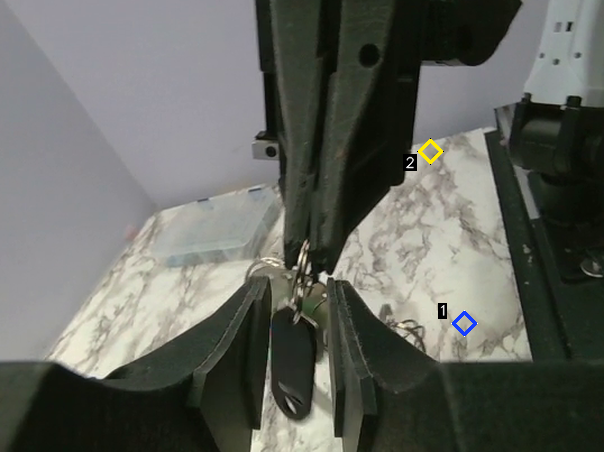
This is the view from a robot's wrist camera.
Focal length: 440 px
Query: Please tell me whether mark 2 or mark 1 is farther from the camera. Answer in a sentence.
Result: That's mark 2.
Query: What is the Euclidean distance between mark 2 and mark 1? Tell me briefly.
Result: 14.4 inches or so.
